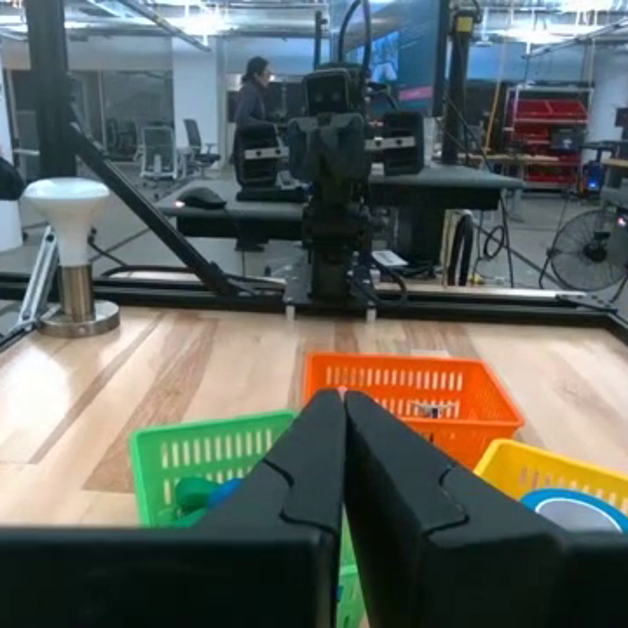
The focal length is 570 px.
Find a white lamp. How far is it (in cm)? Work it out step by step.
Pixel: (68, 199)
Edges: (65, 179), (77, 335)
Size in the image = √((77 − 65)² + (335 − 179)²) = 156 px
Physical size ≈ 18.0 cm
Depth = focal length × physical size ÷ size in the image = 570 × 18.0 ÷ 156 = 65.8 cm
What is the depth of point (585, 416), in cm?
51.1
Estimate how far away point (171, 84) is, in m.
4.01
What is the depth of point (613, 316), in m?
0.74
